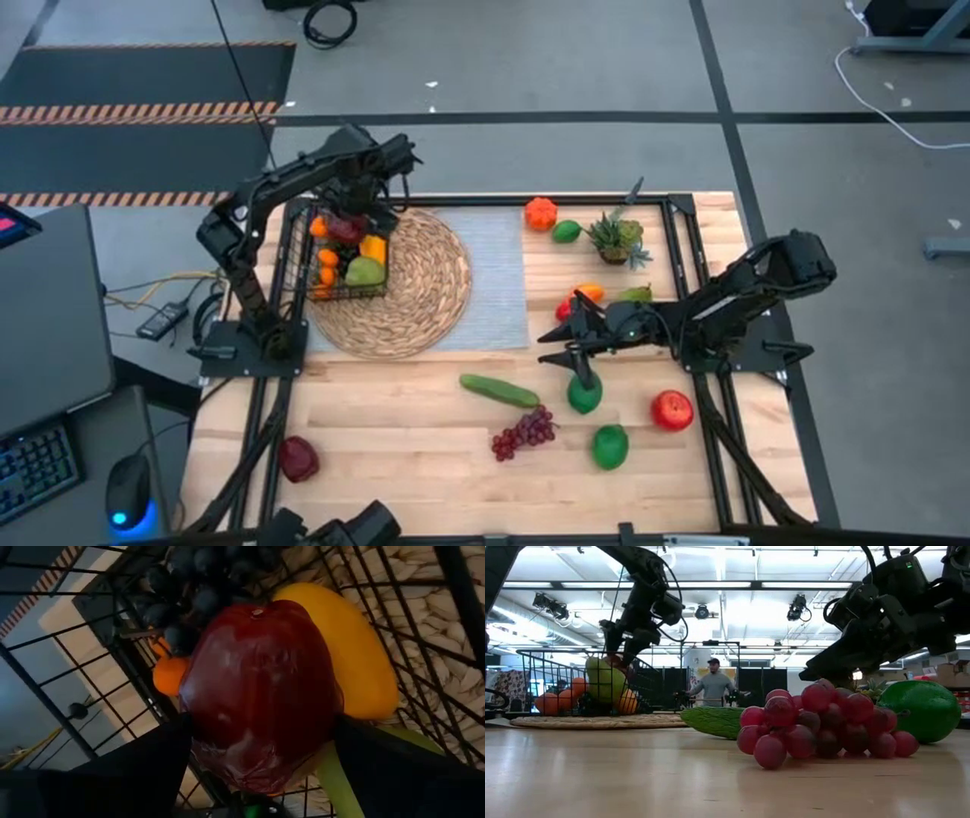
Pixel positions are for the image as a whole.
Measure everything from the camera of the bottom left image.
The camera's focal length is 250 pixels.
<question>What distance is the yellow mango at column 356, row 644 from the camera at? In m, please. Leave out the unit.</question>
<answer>0.147</answer>
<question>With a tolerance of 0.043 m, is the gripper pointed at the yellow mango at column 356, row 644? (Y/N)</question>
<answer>N</answer>
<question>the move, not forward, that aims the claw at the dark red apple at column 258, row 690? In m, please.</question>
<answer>left by 0.005, up by 0.024</answer>
